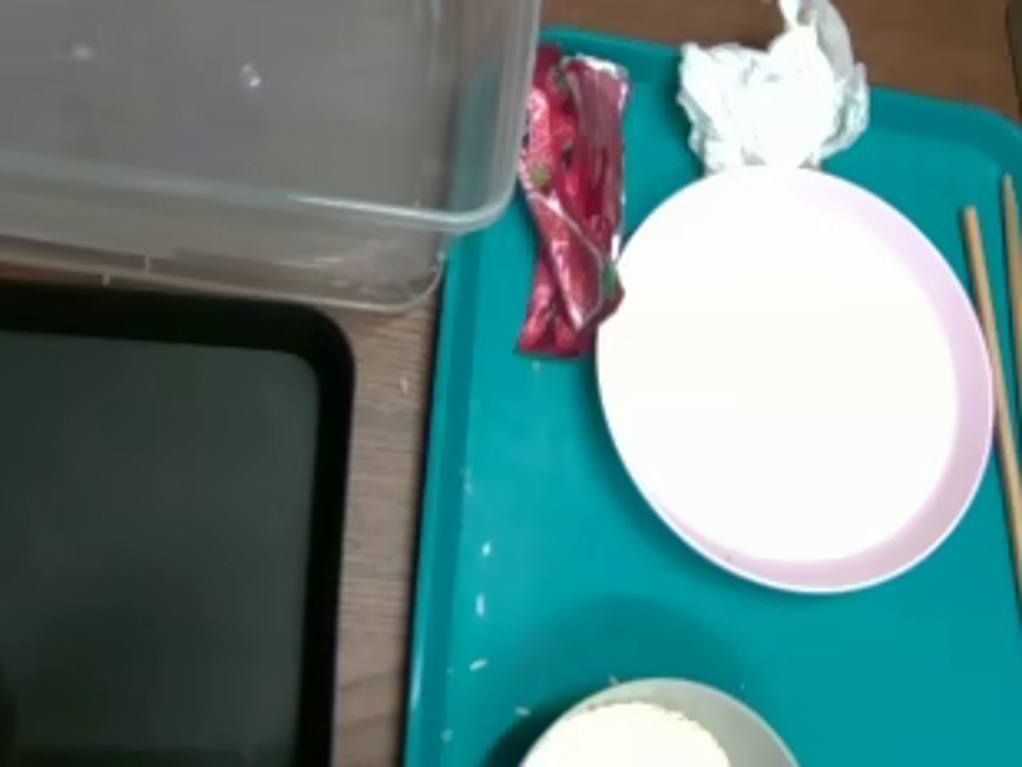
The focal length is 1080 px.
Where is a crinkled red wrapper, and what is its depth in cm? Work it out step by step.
Position in the image: (580, 87)
Edge pixels: (564, 356), (578, 58)
Apparent span = sqrt((578 - 564)**2 + (356 - 58)**2) = 298 px
Real span ~ 12.9 cm
Depth = focal length * real span / apparent span = 1080 * 12.9 / 298 = 46.8 cm
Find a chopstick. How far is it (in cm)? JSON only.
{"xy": [970, 219], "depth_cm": 52.3}
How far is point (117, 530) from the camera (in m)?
0.396
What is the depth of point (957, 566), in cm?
47.4
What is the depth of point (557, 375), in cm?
45.4
